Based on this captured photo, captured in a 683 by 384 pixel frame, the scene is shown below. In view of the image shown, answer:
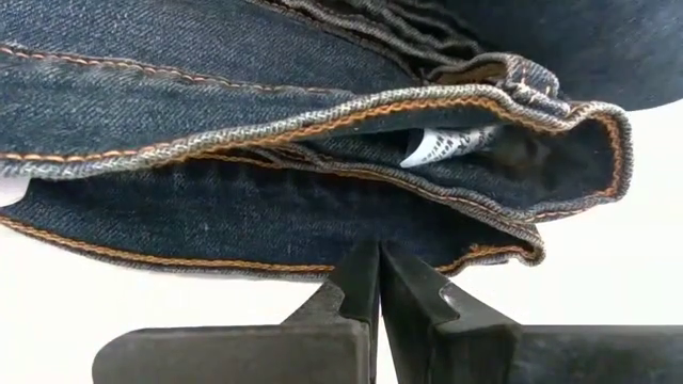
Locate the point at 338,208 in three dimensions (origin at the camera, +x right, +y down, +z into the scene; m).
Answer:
(-0.002, 0.005, 0.142)

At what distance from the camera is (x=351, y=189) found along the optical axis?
14.3cm

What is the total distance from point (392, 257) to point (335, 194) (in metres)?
0.059

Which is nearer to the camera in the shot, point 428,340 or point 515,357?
point 515,357

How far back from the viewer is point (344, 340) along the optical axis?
3.5 cm

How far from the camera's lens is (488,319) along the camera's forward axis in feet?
0.192

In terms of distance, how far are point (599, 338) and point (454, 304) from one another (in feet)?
0.101

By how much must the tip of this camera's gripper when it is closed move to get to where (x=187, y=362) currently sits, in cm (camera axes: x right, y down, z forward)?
(-2.7, -0.1, -7.3)

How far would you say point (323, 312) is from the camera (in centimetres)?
6.2

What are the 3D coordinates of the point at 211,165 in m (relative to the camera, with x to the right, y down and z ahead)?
(-0.051, -0.011, 0.132)

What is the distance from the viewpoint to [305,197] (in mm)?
140

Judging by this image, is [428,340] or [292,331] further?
[428,340]

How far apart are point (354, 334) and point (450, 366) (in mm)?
24

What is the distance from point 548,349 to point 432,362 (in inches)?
1.04

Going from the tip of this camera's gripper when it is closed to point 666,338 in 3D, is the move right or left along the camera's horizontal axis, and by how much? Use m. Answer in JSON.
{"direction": "right", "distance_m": 0.023}

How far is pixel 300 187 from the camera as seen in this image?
140 millimetres

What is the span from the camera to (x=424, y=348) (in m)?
0.062

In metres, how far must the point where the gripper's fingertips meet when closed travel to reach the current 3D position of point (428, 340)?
0.050

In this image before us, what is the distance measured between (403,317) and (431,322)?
0.017m

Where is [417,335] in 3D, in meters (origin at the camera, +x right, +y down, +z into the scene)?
(0.014, 0.027, 0.065)

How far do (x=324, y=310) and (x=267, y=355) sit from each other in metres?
0.027

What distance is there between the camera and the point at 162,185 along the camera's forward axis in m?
0.127

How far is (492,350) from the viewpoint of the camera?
0.127ft
